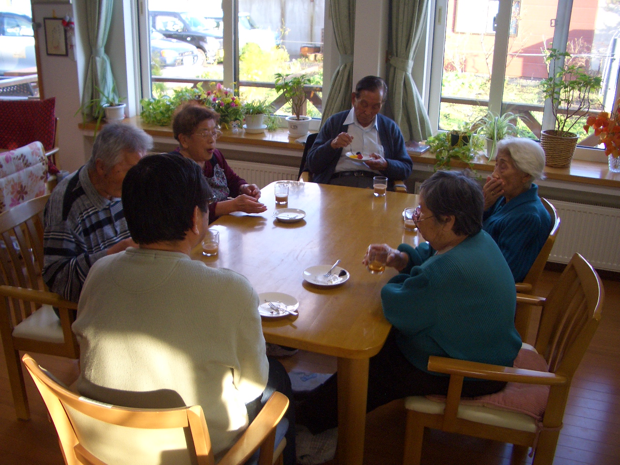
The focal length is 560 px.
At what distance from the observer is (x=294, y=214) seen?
8.79 ft

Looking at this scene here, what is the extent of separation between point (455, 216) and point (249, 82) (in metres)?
3.52

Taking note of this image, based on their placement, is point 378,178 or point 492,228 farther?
point 378,178

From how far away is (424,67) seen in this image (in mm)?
4340

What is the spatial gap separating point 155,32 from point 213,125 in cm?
272

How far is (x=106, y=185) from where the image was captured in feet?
6.97

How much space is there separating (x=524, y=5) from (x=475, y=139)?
3.37 ft

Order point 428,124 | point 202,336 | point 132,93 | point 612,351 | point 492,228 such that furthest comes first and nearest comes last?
point 132,93, point 428,124, point 612,351, point 492,228, point 202,336

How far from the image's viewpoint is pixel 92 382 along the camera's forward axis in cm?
128

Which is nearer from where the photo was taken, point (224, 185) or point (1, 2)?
point (224, 185)

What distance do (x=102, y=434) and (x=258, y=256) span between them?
1035 millimetres

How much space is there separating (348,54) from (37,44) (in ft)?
8.87

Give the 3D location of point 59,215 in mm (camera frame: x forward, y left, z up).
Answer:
(2025, 909, 61)

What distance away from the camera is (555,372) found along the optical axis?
1665mm

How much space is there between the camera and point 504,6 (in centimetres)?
405

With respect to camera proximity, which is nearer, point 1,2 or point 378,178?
point 378,178

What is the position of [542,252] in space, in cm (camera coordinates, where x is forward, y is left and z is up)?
(229, -95, -8)

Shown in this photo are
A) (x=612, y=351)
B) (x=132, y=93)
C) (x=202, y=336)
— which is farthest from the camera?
(x=132, y=93)

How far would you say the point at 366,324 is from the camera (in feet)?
5.73

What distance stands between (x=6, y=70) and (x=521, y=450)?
5.82 meters

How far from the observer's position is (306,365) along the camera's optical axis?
2.81 m

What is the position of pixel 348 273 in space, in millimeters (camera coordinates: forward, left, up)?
(2051, -141, -152)

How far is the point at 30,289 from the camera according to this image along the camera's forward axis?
206cm
